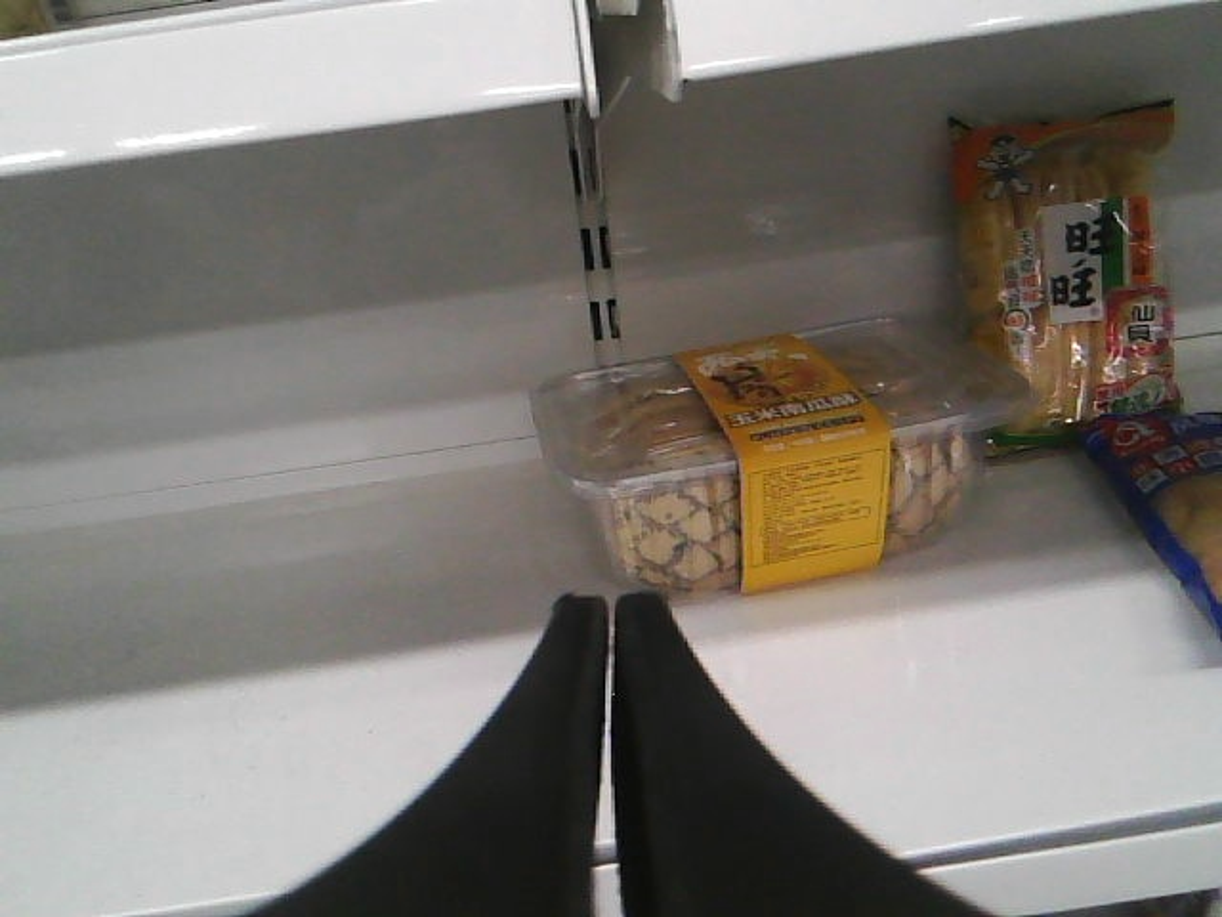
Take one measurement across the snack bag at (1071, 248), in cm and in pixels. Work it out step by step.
Physical span ≈ 17.9 cm
Endpoints: (1061, 123), (1085, 418)
Span in pixels = sqrt((1085 - 1061)^2 + (418 - 123)^2) = 296 px
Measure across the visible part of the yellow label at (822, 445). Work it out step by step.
Physical span ≈ 7.2 cm
Endpoints: (739, 469), (888, 427)
Span in pixels = sqrt((888 - 739)^2 + (469 - 427)^2) = 155 px
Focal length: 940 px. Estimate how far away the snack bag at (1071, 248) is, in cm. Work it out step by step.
Distance from the camera = focal length * physical span / span in pixels = 940 * 17.9 / 296 = 56.8 cm
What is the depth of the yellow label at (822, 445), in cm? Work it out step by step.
Distance from the camera = focal length * physical span / span in pixels = 940 * 7.2 / 155 = 43.7 cm
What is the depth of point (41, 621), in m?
0.58
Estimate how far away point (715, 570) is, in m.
0.48
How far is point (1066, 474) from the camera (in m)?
0.55
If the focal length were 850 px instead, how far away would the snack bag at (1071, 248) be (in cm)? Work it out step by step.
Distance from the camera = focal length * physical span / span in pixels = 850 * 17.9 / 296 = 51.4 cm
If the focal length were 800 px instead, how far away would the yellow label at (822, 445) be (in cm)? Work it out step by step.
Distance from the camera = focal length * physical span / span in pixels = 800 * 7.2 / 155 = 37.2 cm
